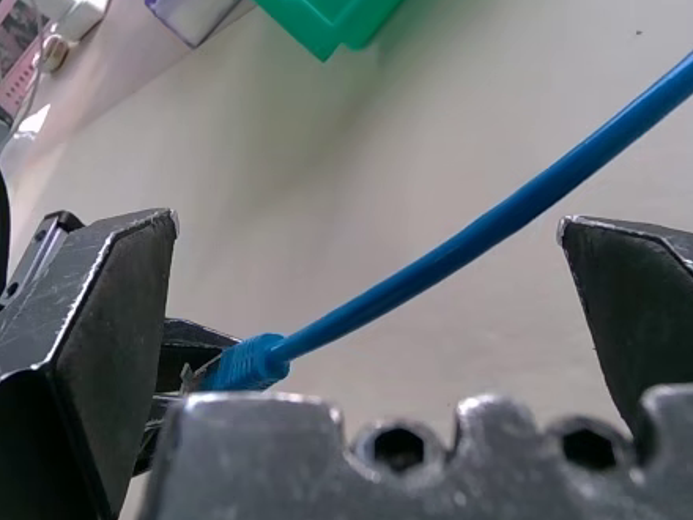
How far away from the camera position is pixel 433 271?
9.9 cm

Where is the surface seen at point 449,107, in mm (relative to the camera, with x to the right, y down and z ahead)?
(39, -58, 233)

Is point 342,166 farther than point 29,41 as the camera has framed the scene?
No

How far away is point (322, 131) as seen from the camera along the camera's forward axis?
0.932 feet

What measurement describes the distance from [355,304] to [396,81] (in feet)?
0.580

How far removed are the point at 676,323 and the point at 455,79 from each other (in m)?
0.179

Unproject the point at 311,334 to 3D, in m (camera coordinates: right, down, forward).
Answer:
(-0.007, 0.014, 0.117)

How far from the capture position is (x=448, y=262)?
9.8 centimetres

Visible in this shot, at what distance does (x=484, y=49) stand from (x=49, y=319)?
0.207 metres

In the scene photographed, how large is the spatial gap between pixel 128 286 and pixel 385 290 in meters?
0.042

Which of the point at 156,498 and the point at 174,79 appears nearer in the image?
the point at 156,498

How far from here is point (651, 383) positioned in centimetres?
8.1

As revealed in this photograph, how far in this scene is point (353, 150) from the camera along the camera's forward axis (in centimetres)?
26.4

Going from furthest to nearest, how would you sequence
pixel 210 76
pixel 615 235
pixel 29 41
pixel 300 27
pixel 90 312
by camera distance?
pixel 29 41 > pixel 210 76 > pixel 300 27 > pixel 615 235 > pixel 90 312

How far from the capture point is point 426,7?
265 mm

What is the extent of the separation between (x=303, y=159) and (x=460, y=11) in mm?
94

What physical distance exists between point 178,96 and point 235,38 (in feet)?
0.208

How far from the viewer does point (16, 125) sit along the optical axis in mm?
785

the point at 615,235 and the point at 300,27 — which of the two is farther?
the point at 300,27

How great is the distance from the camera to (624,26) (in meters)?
0.191

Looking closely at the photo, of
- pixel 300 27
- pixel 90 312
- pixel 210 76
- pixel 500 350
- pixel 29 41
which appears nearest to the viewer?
pixel 90 312

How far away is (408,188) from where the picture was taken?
23.2cm

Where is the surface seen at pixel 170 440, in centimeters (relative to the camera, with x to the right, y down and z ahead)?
(-1.4, 1.4, 4.9)
